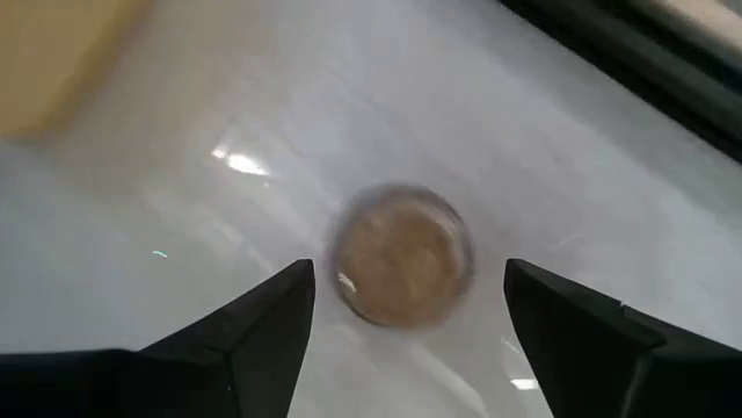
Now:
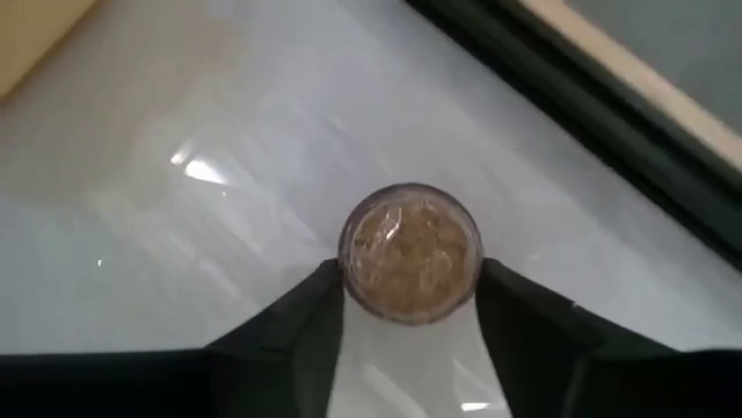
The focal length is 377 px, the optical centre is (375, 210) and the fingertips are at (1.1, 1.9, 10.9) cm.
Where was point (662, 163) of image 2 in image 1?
[725, 99]
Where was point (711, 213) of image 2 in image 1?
out of view
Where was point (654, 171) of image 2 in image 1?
[717, 112]
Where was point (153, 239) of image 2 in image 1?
[203, 230]
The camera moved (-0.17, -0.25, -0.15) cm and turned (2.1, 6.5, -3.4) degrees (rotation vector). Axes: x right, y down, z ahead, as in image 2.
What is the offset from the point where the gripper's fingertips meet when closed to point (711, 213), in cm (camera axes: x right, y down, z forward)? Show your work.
In image 1: out of view, so can't triangulate
Depth: about 14.0 cm
Right of the camera = (x - centre x) * depth / focal length = (711 - 375) * 14.0 / 377 = 12.5 cm
Down from the camera = (y - centre y) * depth / focal length = (213 - 210) * 14.0 / 377 = 0.1 cm
From the fingertips = (right, down, depth) - fingertips = (12.5, 0.1, 14.0) - (1.1, 1.9, 10.9) = (11.4, -1.8, 3.1) cm
Between the fingers? no
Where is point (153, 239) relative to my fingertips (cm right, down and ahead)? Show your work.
In image 1: (203, 230)
Lens distortion: small
Corrected for the turn = (203, 230) rotated by (-2.1, -6.5, 3.4) degrees = (146, 233)
Disparity in x = 146 - 153 = -7 px, too small to triangulate
Depth: about 16.0 cm
Right of the camera = (x - centre x) * depth / focal length = (153 - 375) * 16.0 / 377 = -9.4 cm
Down from the camera = (y - centre y) * depth / focal length = (239 - 210) * 16.0 / 377 = 1.2 cm
From the fingertips = (right, down, depth) - fingertips = (-9.4, 1.2, 16.0) - (1.1, 1.9, 10.9) = (-10.5, -0.7, 5.1) cm
Between the fingers? no
